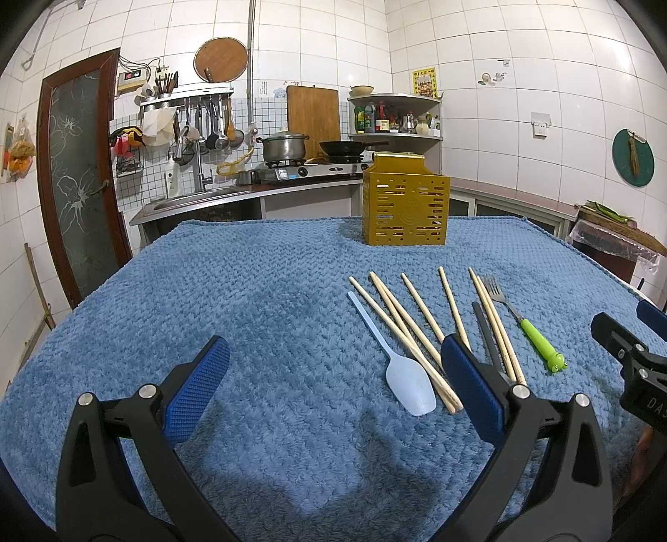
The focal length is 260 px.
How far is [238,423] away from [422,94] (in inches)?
92.85

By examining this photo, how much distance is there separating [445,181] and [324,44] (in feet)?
6.325

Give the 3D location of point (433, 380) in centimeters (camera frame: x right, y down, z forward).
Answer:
(7.8, 8.9, 17.5)

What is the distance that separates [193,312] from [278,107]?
1695 mm

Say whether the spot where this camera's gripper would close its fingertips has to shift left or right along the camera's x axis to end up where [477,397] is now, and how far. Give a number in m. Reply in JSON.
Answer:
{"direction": "right", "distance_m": 0.050}

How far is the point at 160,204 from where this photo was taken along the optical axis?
3.615 ft

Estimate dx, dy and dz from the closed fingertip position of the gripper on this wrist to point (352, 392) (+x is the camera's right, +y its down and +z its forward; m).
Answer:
(0.015, 0.060, 0.046)

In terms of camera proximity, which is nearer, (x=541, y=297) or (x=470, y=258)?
(x=541, y=297)

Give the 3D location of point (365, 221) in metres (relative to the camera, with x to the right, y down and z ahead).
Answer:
(0.060, -0.083, 0.470)

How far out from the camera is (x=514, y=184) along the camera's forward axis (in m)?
1.377

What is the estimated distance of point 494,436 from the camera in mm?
53

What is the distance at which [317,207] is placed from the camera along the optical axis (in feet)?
4.469

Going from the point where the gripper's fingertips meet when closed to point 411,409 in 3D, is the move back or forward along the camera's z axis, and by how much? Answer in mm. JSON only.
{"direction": "forward", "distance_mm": 26}

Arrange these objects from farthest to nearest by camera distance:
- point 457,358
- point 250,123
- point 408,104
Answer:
point 408,104 > point 250,123 > point 457,358

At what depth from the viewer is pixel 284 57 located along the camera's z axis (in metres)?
1.362

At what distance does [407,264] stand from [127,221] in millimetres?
1634

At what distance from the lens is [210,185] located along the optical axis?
1.391 meters

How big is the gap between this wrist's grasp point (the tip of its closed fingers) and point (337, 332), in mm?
117

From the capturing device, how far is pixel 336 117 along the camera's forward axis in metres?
1.745

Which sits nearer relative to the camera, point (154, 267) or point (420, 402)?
point (420, 402)

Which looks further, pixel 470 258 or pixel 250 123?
pixel 250 123

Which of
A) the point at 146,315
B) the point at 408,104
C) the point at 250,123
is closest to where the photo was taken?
the point at 146,315

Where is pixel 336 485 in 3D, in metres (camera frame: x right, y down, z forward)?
(0.002, 0.128, 0.109)

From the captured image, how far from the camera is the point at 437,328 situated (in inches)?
9.19

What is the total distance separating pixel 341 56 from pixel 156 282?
7.074 ft

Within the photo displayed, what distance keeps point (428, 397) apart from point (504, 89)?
77.86 inches

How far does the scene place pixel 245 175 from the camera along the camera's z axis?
58.23 inches
